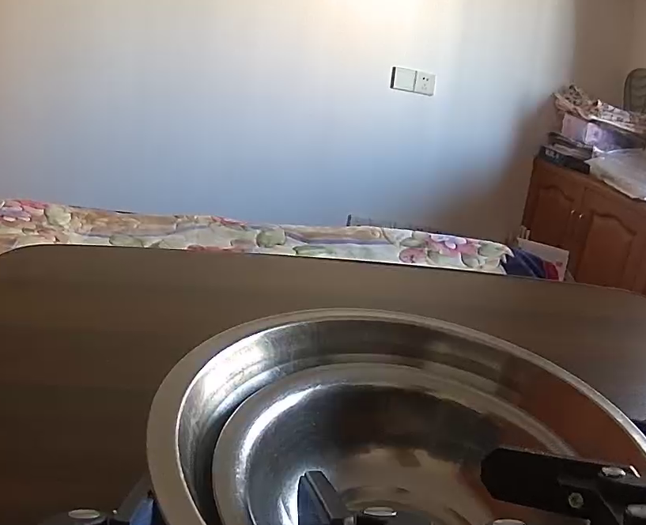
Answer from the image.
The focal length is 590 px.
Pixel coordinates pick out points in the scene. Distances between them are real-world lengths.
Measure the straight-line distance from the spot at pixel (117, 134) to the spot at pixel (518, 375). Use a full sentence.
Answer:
The vector from the spot at pixel (117, 134) to the spot at pixel (518, 375) has a length of 2.06m.
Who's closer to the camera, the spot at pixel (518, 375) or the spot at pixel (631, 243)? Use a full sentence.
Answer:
Weighing the spot at pixel (518, 375) against the spot at pixel (631, 243) for camera distance, the nearer is the spot at pixel (518, 375).
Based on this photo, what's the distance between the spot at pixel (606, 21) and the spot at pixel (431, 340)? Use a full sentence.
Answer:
The vector from the spot at pixel (606, 21) to the spot at pixel (431, 340) has a length of 2.61m.
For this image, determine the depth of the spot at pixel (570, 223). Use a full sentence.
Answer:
From the look of it, the spot at pixel (570, 223) is 2.13m from the camera.
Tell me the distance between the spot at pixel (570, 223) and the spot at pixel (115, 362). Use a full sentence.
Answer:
distance from the spot at pixel (570, 223) to the spot at pixel (115, 362) is roughly 2.12m
